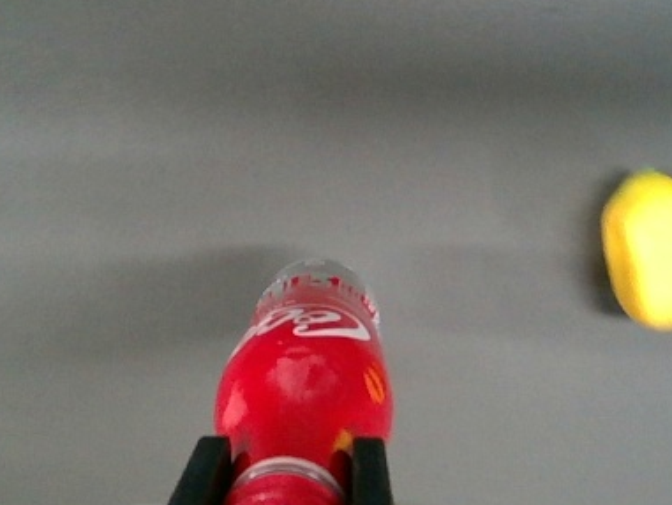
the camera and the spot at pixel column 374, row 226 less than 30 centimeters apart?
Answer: no
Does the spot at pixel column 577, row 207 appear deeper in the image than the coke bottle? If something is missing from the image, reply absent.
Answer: yes
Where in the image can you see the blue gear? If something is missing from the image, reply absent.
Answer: absent
